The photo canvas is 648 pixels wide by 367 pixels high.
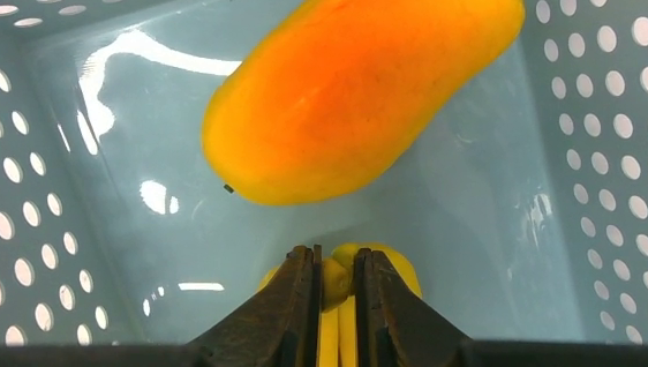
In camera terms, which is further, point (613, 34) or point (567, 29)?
point (567, 29)

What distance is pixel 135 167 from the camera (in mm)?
201

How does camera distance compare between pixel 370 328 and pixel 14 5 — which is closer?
pixel 370 328

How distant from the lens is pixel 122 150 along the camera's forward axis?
0.653 ft

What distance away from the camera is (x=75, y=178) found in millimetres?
197

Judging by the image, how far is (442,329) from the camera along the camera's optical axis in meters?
0.08

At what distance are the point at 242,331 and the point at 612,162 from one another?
154 millimetres

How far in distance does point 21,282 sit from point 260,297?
9.0 cm

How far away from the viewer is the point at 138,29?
0.19m

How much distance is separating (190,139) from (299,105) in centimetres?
6.6

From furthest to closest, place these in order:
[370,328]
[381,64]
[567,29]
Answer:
[567,29] > [381,64] > [370,328]

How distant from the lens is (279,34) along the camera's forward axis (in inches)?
6.33

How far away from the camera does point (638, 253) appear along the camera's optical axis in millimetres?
178

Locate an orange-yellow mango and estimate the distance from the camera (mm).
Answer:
[364, 73], 152 mm

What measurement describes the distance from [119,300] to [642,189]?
199mm

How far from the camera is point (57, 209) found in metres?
0.18

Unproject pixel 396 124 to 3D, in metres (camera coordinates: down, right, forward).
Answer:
(-0.019, 0.023, 0.160)

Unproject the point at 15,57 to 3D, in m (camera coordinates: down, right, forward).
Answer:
(-0.045, -0.109, 0.182)
